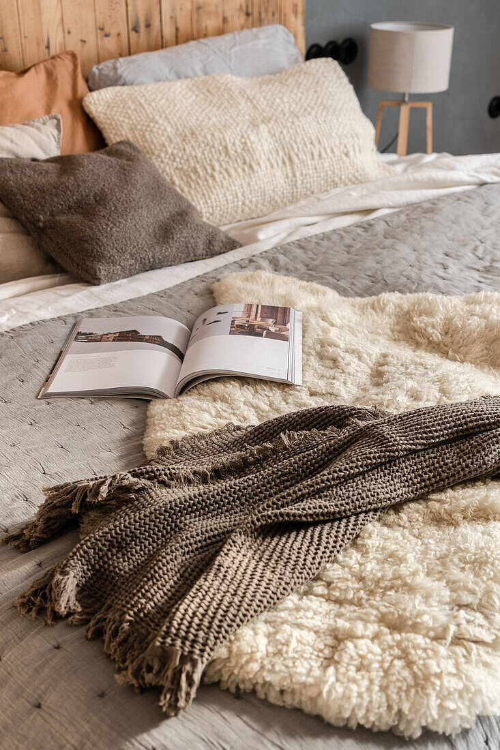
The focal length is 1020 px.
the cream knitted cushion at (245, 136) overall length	2.1ft
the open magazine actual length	1.3ft
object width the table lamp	0.8ft
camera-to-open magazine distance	5.5ft
